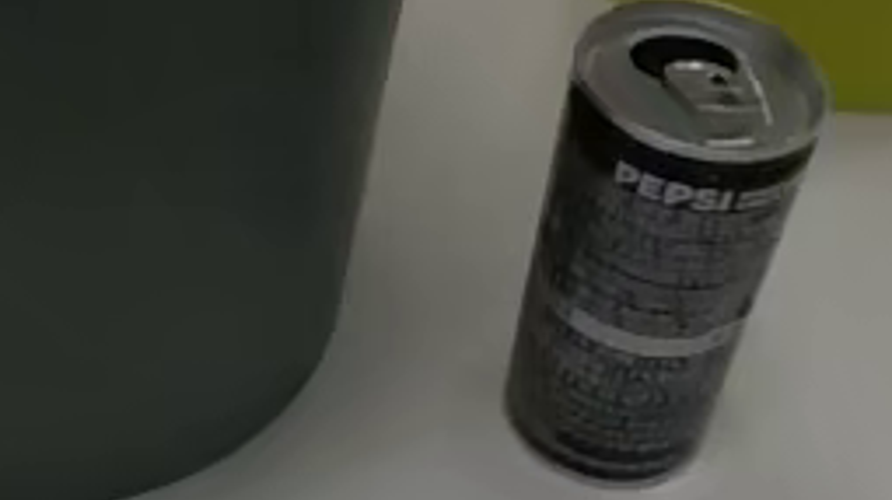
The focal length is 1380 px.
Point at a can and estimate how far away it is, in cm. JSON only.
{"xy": [676, 169], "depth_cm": 26.3}
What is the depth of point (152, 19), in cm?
21.6
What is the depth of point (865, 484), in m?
0.344
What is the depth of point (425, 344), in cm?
35.8
